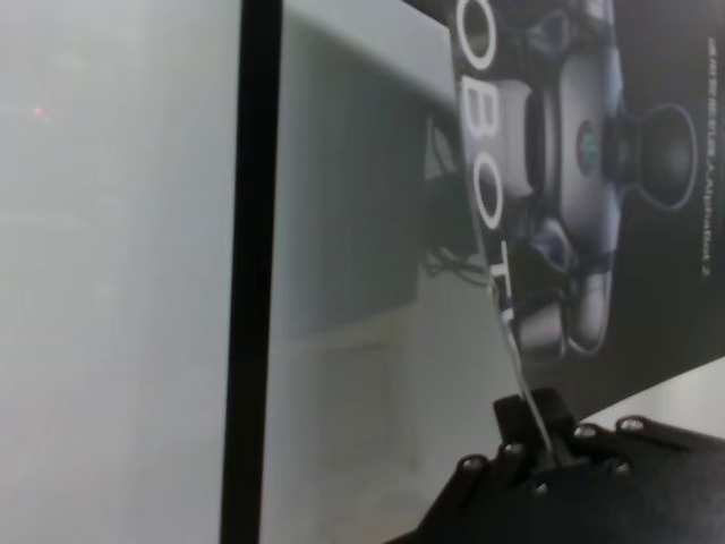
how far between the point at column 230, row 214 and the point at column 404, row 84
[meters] 0.090 m
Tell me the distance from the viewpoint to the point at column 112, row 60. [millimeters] 163 mm
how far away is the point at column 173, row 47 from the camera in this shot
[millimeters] 174 mm
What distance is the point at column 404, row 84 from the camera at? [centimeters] 24.4 cm
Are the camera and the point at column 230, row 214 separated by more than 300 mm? No
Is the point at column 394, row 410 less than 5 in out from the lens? No
